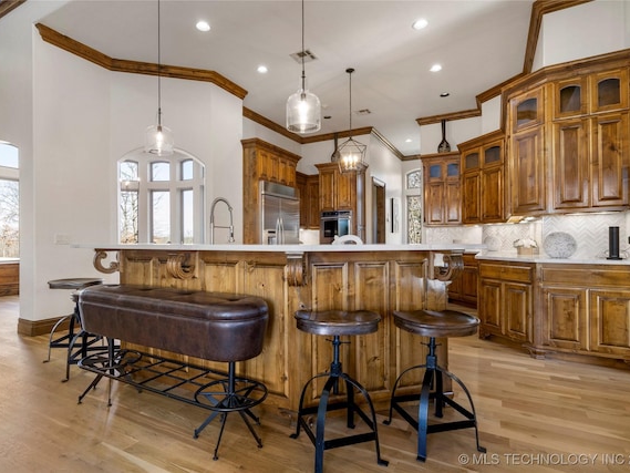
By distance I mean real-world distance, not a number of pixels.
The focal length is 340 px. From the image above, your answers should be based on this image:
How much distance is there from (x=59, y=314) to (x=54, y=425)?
8.74 feet

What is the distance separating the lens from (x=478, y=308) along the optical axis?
411cm

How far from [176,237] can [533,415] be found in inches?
283

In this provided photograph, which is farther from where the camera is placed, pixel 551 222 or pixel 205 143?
pixel 205 143

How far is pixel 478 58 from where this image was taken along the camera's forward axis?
15.1 ft

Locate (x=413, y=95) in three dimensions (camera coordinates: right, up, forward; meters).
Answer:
(1.64, 2.35, 5.76)

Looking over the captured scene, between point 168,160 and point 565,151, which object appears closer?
point 565,151

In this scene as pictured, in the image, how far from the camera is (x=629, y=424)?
82.9 inches

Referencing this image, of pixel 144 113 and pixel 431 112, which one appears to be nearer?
pixel 144 113

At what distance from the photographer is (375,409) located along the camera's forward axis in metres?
2.22

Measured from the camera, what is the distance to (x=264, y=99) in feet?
19.2

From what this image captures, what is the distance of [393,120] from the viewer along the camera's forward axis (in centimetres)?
689

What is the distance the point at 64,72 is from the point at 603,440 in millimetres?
6058

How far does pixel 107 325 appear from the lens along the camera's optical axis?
2.25 m

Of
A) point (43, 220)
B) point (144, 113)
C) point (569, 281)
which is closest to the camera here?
point (569, 281)

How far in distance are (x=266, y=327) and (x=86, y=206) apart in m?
3.64

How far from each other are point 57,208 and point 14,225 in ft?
14.4

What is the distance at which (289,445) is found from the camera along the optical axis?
1.85m

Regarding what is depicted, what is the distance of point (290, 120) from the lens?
2.81 metres

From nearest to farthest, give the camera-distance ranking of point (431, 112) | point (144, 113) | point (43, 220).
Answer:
point (43, 220)
point (144, 113)
point (431, 112)

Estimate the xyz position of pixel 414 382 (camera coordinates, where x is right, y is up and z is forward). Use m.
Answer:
(0.67, -0.99, 2.34)

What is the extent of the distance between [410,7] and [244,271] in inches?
128

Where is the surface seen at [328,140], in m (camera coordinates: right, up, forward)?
(0.29, 2.15, 7.63)
